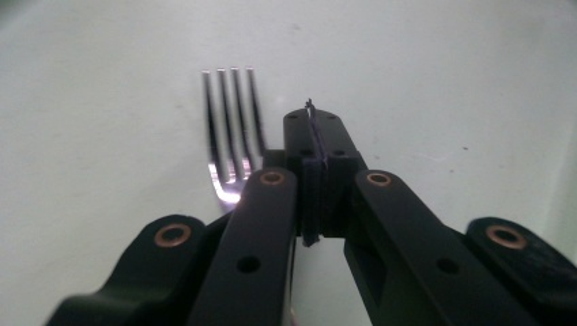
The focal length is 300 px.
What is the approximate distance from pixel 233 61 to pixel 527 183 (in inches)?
6.60

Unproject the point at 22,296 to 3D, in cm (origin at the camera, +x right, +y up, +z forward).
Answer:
(-8.5, -4.3, 9.3)

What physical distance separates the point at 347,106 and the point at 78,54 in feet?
0.370

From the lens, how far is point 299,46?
0.457 feet

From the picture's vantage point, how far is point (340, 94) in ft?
0.460

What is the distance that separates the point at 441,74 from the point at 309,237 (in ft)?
0.409

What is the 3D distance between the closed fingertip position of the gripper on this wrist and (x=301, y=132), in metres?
0.009

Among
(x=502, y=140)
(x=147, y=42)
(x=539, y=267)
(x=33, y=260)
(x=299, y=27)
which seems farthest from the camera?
(x=502, y=140)

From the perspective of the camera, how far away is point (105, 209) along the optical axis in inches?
4.11

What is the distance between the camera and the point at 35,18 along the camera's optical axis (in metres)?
0.110

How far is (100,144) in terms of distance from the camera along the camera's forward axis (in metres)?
0.108

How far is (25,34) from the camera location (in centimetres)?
10.8

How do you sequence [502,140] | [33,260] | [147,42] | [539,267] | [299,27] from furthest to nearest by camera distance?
[502,140] > [299,27] > [147,42] > [33,260] > [539,267]

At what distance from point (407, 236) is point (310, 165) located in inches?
1.33

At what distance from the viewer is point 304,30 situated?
14.2 cm

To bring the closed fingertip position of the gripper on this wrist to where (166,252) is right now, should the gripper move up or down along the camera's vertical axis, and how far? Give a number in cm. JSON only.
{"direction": "down", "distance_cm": 2.3}

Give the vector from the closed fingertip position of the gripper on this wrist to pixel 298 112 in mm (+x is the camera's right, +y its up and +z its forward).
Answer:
(0, 17, 20)

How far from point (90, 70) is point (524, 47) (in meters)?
0.236

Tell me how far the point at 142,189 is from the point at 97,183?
0.59 inches

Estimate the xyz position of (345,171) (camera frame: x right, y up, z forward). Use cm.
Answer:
(1.7, -0.3, 8.7)

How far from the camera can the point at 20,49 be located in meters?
0.107

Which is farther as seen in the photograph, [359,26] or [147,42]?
[359,26]

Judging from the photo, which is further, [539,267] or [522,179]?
[522,179]

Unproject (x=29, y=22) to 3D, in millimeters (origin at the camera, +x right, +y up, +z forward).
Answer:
(-96, 52, 109)

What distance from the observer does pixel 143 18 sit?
12.1 centimetres

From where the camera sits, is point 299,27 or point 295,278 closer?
point 295,278

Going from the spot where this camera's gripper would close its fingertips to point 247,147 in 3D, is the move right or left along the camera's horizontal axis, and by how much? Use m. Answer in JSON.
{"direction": "left", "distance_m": 0.022}
